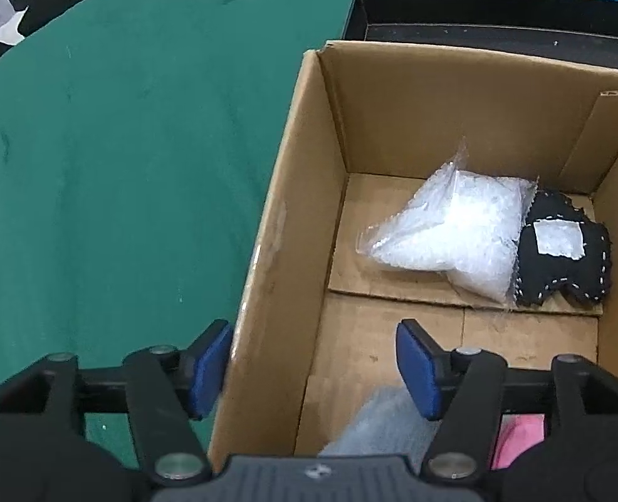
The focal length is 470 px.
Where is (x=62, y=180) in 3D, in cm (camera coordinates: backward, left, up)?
(-33.7, 20.0, 5.4)

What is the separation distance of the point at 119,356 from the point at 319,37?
0.869 ft

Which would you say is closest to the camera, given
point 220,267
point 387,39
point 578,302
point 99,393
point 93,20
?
point 99,393

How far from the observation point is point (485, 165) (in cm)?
21.8

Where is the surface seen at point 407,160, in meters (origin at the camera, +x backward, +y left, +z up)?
(-0.231, -0.050, 0.046)

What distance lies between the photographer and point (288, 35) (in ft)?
1.102

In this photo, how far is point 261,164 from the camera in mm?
293

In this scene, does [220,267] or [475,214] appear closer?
[475,214]

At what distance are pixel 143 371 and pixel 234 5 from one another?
369mm

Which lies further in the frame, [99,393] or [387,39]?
[387,39]

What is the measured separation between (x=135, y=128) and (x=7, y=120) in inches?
7.34

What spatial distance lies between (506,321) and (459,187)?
0.071 m

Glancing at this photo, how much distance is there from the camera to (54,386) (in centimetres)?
8.0

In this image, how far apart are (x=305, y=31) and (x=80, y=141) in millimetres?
205

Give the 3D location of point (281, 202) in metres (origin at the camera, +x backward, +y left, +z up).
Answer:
(-0.156, 0.009, 0.016)

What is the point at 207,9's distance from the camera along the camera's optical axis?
375 mm

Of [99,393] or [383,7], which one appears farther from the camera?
[383,7]

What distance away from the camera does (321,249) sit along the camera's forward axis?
0.211 m

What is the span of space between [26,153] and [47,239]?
11.0 cm

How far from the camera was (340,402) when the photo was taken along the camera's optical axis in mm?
210

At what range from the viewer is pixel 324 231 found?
0.702ft

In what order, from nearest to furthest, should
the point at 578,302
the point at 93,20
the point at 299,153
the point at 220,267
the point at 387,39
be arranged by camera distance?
the point at 299,153 → the point at 578,302 → the point at 220,267 → the point at 387,39 → the point at 93,20

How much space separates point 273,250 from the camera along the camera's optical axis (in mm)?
153
